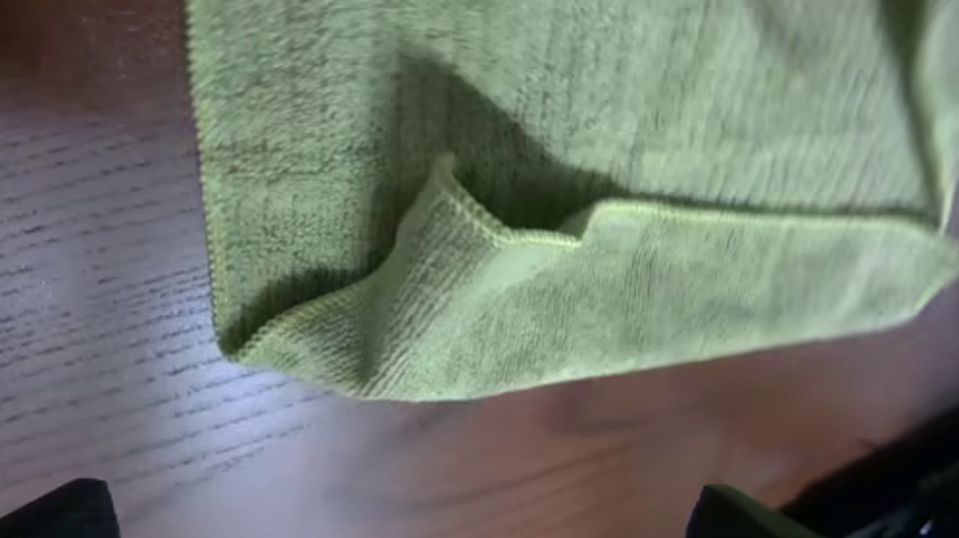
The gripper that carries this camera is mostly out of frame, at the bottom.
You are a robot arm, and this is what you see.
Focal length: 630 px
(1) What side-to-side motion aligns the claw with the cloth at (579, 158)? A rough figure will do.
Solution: Right: 0.06 m.
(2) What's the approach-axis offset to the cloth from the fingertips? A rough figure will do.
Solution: 0.12 m.
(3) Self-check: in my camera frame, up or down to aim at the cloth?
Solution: Up.
